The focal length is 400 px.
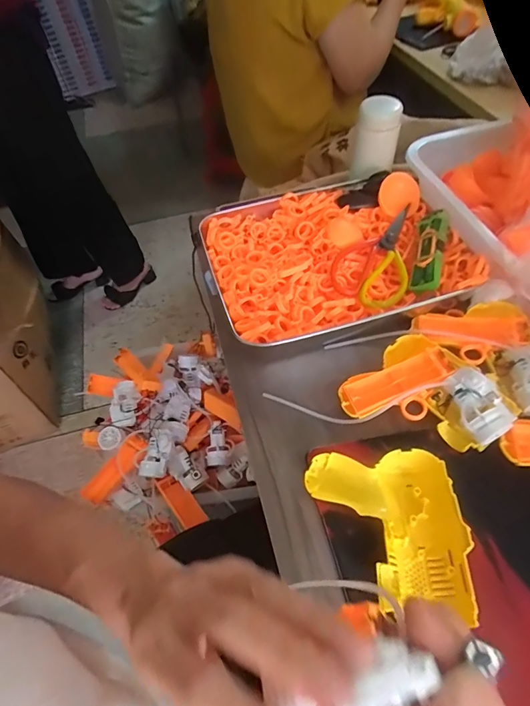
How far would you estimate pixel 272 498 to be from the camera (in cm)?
37.6

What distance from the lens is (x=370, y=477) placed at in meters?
0.357

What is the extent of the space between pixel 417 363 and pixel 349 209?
241 millimetres

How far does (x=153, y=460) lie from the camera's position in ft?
1.865

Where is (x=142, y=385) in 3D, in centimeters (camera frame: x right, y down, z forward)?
(-18.5, 4.9, 60.4)

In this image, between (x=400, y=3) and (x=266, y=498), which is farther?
(x=400, y=3)

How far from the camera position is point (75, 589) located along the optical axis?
25.1cm

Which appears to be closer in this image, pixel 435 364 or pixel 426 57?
pixel 435 364

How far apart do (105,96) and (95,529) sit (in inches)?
105.49

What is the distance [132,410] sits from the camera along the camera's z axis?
1.992 feet

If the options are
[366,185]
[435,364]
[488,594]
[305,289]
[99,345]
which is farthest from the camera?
[99,345]

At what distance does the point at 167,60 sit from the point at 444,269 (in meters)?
2.553

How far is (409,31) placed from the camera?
1077mm

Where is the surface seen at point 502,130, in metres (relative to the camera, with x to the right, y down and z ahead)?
(0.326, -0.306, 0.548)

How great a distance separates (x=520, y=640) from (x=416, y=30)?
135.2 centimetres

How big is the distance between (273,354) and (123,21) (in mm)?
2519

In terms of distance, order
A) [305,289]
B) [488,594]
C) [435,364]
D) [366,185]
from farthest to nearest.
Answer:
[366,185] → [305,289] → [435,364] → [488,594]

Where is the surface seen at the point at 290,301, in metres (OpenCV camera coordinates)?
(0.029, -0.059, 0.456)

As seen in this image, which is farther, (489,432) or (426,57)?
(426,57)

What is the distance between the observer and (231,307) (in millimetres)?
458

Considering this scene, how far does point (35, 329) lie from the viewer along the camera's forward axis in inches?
44.48

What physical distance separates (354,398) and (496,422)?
0.414ft

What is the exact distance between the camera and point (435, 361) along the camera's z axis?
0.406 m
